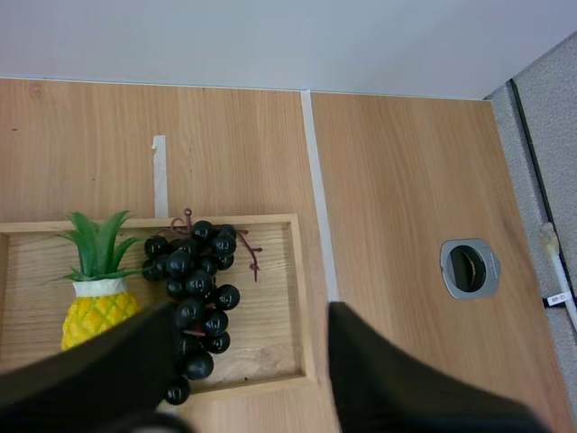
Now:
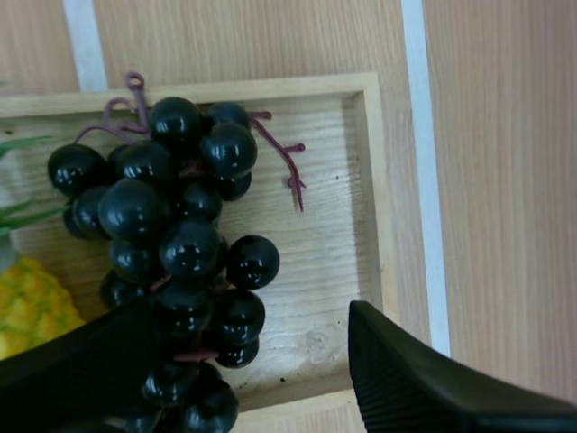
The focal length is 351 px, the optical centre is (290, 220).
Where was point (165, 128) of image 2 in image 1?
[198, 233]
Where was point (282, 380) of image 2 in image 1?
[245, 378]
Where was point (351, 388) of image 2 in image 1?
[284, 380]
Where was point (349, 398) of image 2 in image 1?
[284, 385]
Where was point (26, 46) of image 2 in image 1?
[134, 197]
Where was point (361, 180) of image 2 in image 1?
[291, 265]
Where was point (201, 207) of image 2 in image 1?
[208, 269]
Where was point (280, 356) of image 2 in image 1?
[245, 363]
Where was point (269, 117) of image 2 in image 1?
[246, 233]
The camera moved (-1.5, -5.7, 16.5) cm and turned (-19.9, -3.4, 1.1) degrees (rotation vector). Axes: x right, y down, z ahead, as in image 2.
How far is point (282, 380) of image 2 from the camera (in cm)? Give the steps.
In image 1: (245, 378)
Lens distortion: small
Corrected for the turn = (245, 378) rotated by (19.9, 3.4, -1.1) degrees = (271, 247)
Shift in y = 247 - 380 = -133 px
Pixels from centre = 247 - 220 = 27 px
Depth = (focal length * move down - pixels from centre * move ahead) / shift = (351 * (-5.7) - 27 * 16.5) / (-133) = (-2000.7 - 445.5) / (-133) = -2446.2 / (-133) = 18.4 cm
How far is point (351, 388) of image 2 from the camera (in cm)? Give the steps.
In image 1: (284, 380)
Lens distortion: small
Corrected for the turn = (284, 380) rotated by (19.9, 3.4, -1.1) degrees = (306, 248)
Shift in y = 248 - 388 = -140 px
Pixels from centre = 248 - 220 = 28 px
Depth = (focal length * move down - pixels from centre * move ahead) / shift = (351 * (-5.7) - 28 * 16.5) / (-140) = (-2000.7 - 462) / (-140) = -2462.7 / (-140) = 17.6 cm
